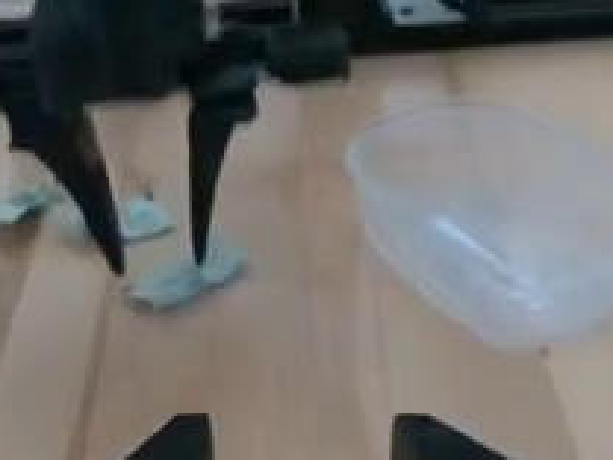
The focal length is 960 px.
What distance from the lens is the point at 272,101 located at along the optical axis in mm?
607

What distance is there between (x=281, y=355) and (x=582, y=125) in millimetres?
252

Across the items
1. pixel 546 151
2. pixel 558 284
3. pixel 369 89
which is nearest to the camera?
pixel 558 284

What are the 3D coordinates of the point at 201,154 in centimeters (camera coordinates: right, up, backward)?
(-4.5, 3.1, -39.8)

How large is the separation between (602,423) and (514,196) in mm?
157

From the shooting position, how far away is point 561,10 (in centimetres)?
65.8

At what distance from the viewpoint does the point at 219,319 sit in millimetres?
432

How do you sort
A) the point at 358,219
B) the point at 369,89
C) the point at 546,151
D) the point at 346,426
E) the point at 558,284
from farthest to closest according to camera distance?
the point at 369,89, the point at 546,151, the point at 358,219, the point at 558,284, the point at 346,426

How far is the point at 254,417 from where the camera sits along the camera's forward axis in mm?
382

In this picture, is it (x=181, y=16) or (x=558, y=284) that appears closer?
(x=181, y=16)

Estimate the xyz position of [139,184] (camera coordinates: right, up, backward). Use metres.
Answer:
(-0.094, 0.025, -0.531)

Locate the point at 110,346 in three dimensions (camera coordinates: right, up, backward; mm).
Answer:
(-89, -52, -421)

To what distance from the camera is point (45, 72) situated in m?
0.331

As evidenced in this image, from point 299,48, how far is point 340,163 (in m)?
0.163

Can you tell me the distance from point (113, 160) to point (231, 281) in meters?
0.140

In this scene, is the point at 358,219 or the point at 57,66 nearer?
the point at 57,66

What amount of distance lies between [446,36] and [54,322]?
343mm

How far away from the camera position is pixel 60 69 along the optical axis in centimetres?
32.8

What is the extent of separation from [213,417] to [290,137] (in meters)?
0.227

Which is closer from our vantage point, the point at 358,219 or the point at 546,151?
the point at 358,219

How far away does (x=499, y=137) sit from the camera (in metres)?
0.552

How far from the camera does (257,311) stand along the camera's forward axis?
43.7 cm

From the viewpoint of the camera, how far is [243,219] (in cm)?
49.9
